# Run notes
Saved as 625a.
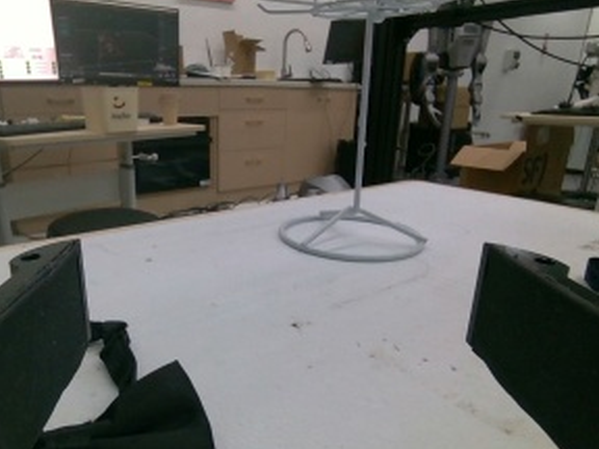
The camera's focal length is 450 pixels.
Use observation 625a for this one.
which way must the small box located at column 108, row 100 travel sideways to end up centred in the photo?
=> right
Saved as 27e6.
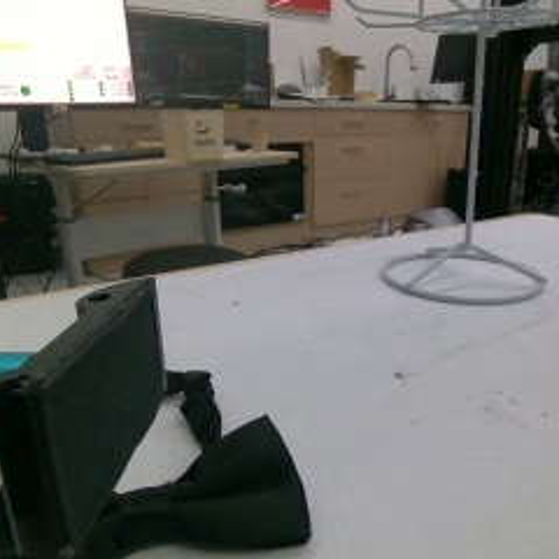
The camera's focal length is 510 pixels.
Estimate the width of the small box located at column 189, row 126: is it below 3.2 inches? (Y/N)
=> N
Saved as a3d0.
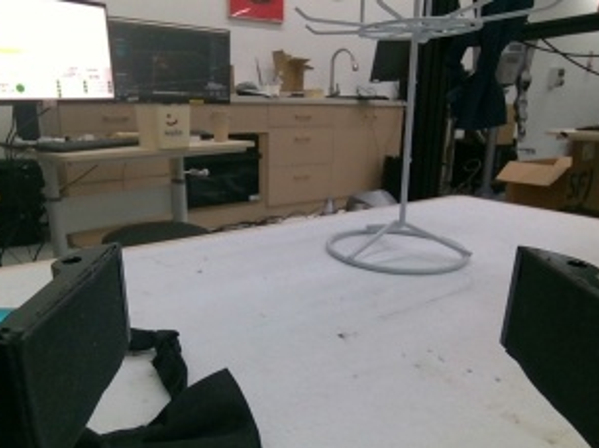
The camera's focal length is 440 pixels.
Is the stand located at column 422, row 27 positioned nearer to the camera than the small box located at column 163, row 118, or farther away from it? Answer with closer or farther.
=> closer
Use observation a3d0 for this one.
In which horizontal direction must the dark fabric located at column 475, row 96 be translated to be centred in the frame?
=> left
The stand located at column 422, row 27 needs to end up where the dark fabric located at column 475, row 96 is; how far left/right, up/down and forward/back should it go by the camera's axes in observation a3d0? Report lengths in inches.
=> right 2.1, down 2.1, forward 0.7
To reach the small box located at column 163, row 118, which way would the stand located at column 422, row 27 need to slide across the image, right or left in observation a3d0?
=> left
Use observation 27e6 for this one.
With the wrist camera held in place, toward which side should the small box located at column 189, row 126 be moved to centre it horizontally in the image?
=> right
